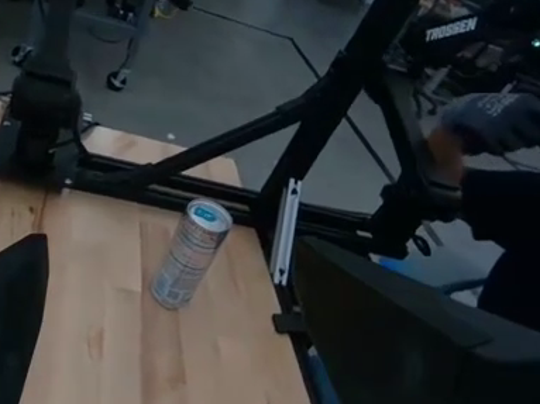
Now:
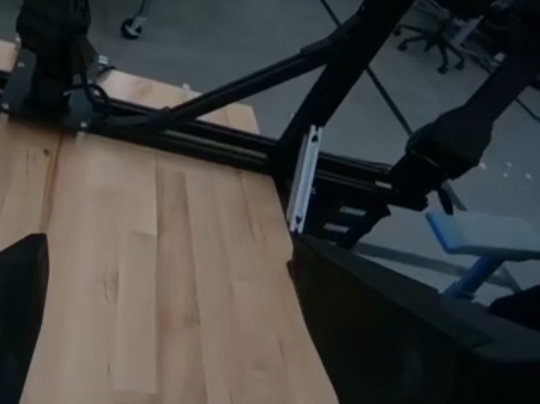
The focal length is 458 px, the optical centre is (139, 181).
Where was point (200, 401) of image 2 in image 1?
out of view
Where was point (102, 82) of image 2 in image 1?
[86, 139]
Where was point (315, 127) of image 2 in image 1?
[294, 180]
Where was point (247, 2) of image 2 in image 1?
[228, 54]
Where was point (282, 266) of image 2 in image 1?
[268, 321]
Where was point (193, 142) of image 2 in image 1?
[177, 196]
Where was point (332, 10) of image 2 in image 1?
[309, 61]
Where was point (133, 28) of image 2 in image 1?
[118, 80]
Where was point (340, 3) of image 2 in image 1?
[317, 54]
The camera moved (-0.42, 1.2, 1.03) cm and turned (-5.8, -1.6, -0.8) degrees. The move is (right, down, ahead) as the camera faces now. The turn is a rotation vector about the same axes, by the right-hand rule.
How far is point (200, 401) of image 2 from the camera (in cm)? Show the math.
Match in image 1: out of view, so can't triangulate
Depth ≈ 43.1 cm
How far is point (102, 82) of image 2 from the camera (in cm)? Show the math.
Match in image 1: (86, 139)
Lens distortion: small
Without the rotation = (86, 139) rotated by (5.8, 1.6, 0.8) degrees = (99, 91)
Parallax in y = 91 - 82 = 9 px, too small to triangulate
Depth ≈ 76.2 cm
